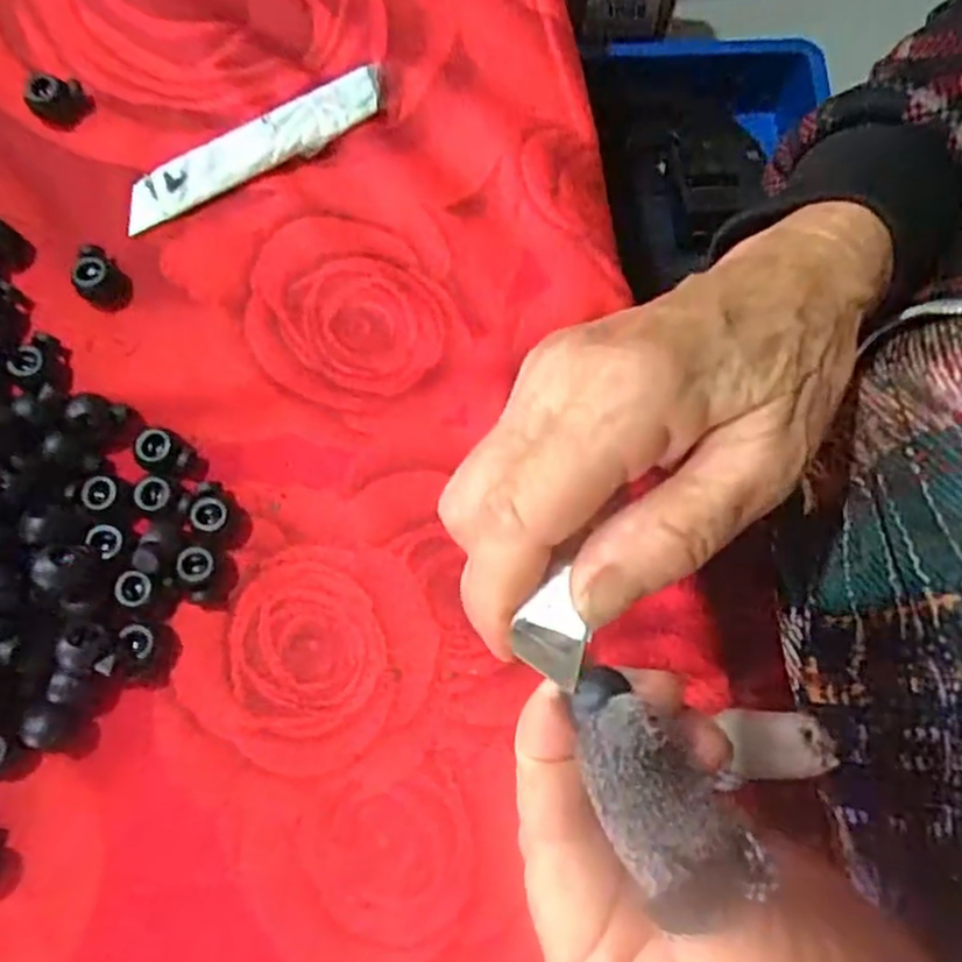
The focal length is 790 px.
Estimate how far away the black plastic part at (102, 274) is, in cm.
27.1
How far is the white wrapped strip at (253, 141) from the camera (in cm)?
28.5
